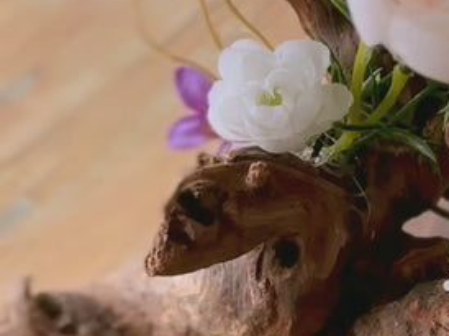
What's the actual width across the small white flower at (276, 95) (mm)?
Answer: Close to 32 millimetres.
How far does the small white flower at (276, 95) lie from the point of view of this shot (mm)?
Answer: That's 474 millimetres.
